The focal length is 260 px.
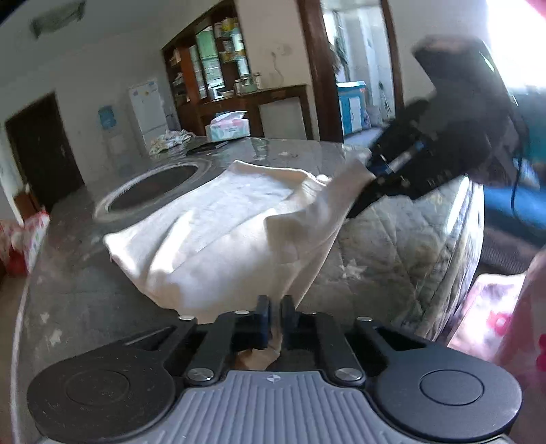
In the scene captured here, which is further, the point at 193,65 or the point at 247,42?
the point at 193,65

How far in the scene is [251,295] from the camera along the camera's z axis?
18.2 cm

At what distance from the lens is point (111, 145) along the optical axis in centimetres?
341.1

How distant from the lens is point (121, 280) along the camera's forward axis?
0.251 m

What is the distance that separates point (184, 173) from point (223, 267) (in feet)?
1.404

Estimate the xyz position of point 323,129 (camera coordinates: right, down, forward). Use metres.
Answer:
(0.463, -1.055, 2.229)

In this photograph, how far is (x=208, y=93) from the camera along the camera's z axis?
368.2 centimetres

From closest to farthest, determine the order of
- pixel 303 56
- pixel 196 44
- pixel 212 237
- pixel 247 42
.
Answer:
pixel 212 237 → pixel 303 56 → pixel 247 42 → pixel 196 44

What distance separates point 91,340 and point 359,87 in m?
3.519

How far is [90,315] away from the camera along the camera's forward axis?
0.209m

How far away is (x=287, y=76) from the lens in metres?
2.123

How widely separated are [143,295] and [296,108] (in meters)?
2.508

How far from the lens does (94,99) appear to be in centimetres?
290.2

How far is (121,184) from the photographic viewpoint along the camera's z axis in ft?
2.120

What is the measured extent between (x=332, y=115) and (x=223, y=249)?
2.416 meters

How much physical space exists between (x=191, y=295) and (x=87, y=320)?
0.461 ft

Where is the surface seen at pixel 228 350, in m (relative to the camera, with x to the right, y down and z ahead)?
(-0.014, 0.034, 0.073)

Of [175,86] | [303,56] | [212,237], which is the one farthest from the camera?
[175,86]

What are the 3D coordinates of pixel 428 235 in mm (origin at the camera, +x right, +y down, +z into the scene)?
(153, -5, 220)

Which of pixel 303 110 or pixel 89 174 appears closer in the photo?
pixel 303 110

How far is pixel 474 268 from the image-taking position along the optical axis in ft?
0.710

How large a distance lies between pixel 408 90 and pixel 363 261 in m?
1.873

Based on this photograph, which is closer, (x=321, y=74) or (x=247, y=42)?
(x=321, y=74)
